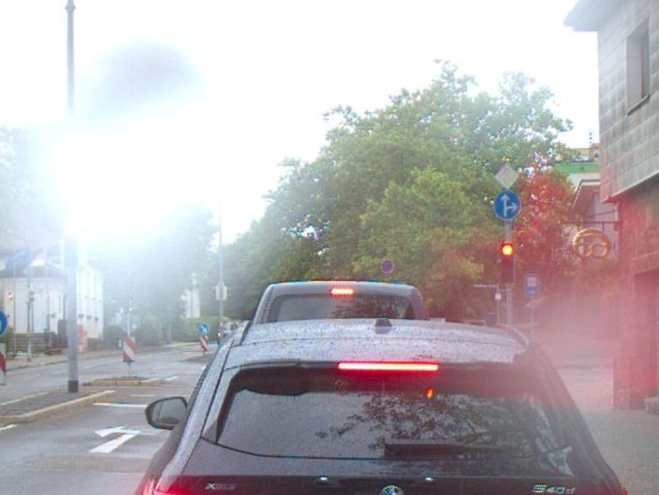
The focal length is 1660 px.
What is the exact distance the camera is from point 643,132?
2442cm

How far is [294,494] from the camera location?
5.31 metres

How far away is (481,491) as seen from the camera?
529cm

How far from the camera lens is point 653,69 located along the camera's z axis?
23.5 meters

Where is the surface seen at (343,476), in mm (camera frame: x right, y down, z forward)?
(46, 694, 5255)

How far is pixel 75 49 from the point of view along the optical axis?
3235cm

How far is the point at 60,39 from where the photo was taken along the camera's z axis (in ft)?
105

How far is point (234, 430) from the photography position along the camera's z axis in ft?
17.4

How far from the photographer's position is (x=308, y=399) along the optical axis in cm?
531

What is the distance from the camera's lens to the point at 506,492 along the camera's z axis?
5333mm

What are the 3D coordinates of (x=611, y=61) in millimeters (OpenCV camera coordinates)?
(4515, -2842, 26620)
